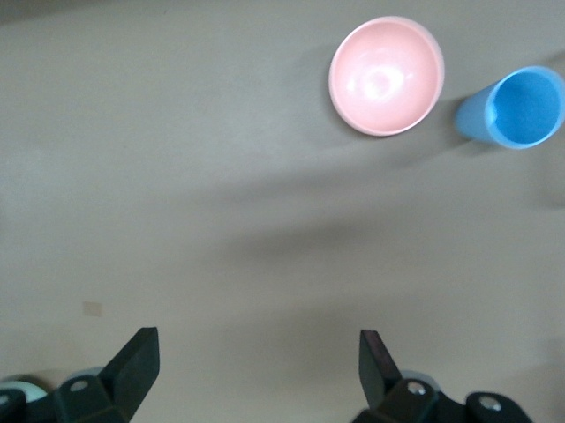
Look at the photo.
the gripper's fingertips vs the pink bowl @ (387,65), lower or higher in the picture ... lower
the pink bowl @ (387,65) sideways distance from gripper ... right 15 cm
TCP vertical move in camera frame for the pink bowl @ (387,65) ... up
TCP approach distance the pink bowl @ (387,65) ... 31 cm
